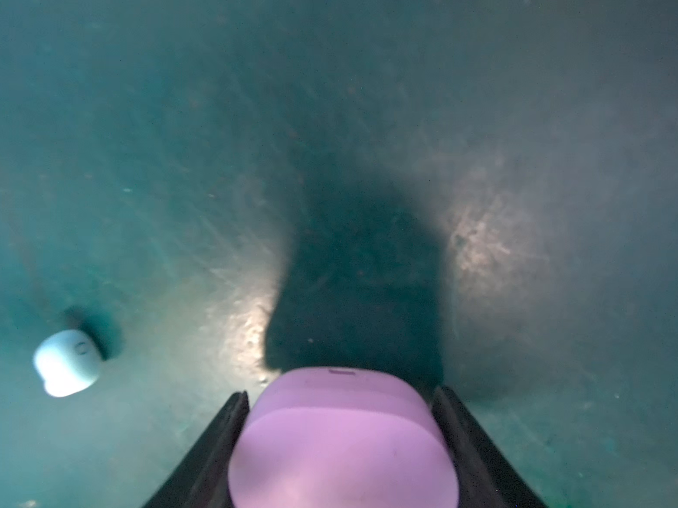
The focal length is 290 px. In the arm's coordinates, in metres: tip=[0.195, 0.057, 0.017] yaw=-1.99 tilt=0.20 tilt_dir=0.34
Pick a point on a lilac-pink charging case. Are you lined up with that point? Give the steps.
Lilac-pink charging case: pixel (344, 450)
Spot straight below the gripper: (344, 411)
Gap right in the picture ~ 0.001 m
Gap up in the picture ~ 0.007 m (measured in the arm's xy plane; from this camera angle, the point appears below the landing spot)
Picture right, in the arm's axes = (cos(yaw), sin(yaw)) = (cos(-1.99), sin(-1.99)) = (-0.407, -0.913)
Picture up, in the arm's axes = (-sin(yaw), cos(yaw)) = (0.913, -0.407)
Move = gap right * picture right + gap up * picture up = 0.001 * (-0.407, -0.913) + 0.007 * (0.913, -0.407) = (0.006, -0.004) m
Goal = tip + move = (0.195, 0.057) + (0.006, -0.004) = (0.201, 0.053) m
Distance to move = sqrt(0.006**2 + (-0.004)**2) = 0.007 m
Lined up (within 0.02 m)? 0.007 < 0.02, so yes
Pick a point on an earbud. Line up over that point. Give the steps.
Earbud: pixel (67, 362)
Spot straight below the gripper: (344, 411)
Gap right in the picture ~ -0.099 m
Gap up in the picture ~ 0.008 m
Picture right, in the arm's axes = (cos(yaw), sin(yaw)) = (cos(-1.99), sin(-1.99)) = (-0.407, -0.913)
Picture up, in the arm's axes = (-sin(yaw), cos(yaw)) = (0.913, -0.407)
Move = gap right * picture right + gap up * picture up = -0.099 * (-0.407, -0.913) + 0.008 * (0.913, -0.407) = (0.048, 0.087) m
Goal = tip + move = (0.195, 0.057) + (0.048, 0.087) = (0.243, 0.144) m
Distance to move = sqrt(0.048**2 + 0.087**2) = 0.099 m
Lined up already (within 0.02 m)? 0.099 >= 0.02, so no
